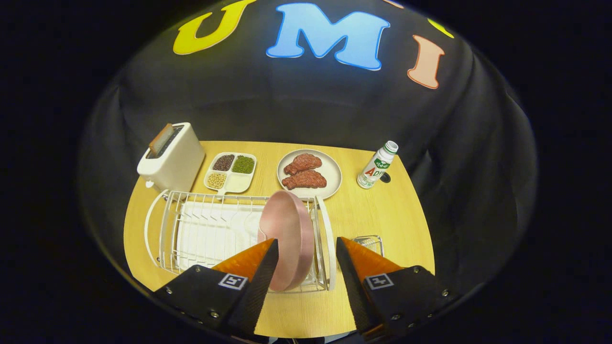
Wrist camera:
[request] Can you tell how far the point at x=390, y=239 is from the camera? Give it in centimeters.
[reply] 38.5 cm
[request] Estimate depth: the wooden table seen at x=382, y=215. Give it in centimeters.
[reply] 43.9 cm
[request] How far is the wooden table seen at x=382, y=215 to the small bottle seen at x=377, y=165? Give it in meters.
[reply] 0.182 m
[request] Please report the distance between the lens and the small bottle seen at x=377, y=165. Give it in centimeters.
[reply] 40.3 cm
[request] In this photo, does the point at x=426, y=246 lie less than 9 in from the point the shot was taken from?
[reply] no
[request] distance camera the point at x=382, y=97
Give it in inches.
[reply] 17.3 in
